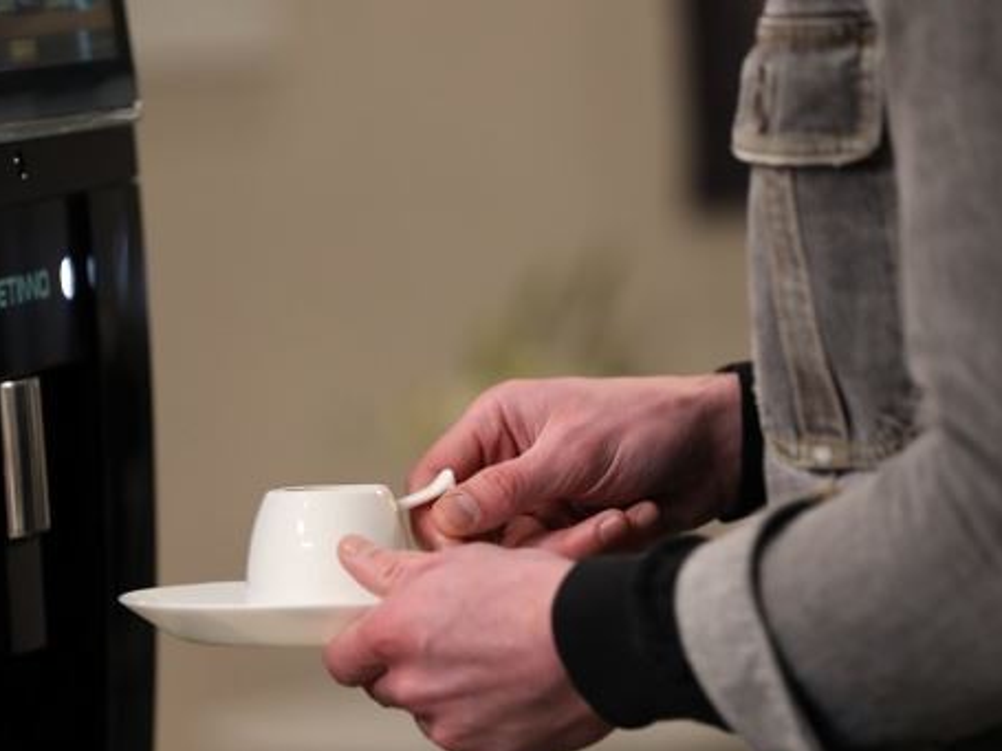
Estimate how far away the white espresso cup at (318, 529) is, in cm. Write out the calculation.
Edge pixels: (259, 504), (454, 484)
Physical size ≈ 8.7 cm
Size in the image = √((454 − 259)² + (504 − 484)²) = 196 px
Focal length ≈ 6300 px
Distance from the camera = focal length × physical size ÷ size in the image = 6300 × 8.7 ÷ 196 = 279.6 cm
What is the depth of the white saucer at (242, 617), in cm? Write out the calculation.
Edge pixels: (120, 597), (370, 605)
Physical size ≈ 10.8 cm
Size in the image = √((370 − 120)² + (605 − 597)²) = 250 px
Distance from the camera = focal length × physical size ÷ size in the image = 6300 × 10.8 ÷ 250 = 272.2 cm
